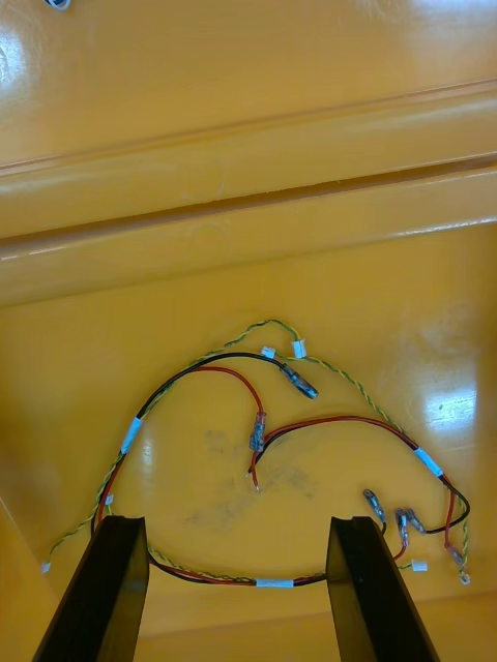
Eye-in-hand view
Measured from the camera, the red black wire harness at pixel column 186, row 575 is 25.4 cm away.
